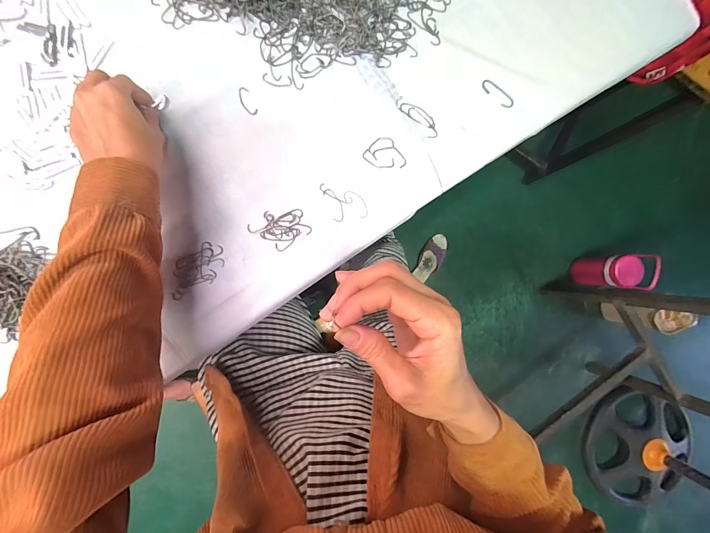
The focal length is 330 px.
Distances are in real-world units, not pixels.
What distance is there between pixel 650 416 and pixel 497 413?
1575 mm

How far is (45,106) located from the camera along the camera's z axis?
352 mm

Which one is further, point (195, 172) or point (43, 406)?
point (195, 172)

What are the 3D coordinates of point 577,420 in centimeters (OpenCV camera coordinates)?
(86.8, 60.0, 128.2)

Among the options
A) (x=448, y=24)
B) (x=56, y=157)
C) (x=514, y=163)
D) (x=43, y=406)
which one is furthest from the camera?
(x=514, y=163)

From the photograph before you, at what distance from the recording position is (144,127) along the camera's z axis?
1.006 ft

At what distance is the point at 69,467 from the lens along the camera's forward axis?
197 mm

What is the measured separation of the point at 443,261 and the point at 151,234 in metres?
1.06

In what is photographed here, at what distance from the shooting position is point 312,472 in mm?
308

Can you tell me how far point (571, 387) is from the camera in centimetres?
128.6

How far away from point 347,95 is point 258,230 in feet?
0.64

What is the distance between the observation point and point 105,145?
281mm

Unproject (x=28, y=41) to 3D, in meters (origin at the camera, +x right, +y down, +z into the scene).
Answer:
(-0.347, -0.240, 0.349)

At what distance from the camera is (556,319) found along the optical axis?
4.295 ft

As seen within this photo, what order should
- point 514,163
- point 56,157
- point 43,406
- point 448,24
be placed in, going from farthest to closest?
1. point 514,163
2. point 448,24
3. point 56,157
4. point 43,406

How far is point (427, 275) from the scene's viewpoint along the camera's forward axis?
120.4 cm

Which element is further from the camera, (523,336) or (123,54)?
(523,336)

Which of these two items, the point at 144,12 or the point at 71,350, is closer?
the point at 71,350

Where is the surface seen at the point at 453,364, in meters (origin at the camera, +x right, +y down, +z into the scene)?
(0.062, 0.061, 0.204)

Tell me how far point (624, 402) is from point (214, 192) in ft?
5.24

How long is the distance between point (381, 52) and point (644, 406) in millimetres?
1628

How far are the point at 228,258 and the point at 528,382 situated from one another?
1275 millimetres

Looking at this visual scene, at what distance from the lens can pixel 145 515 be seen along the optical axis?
97.6 centimetres
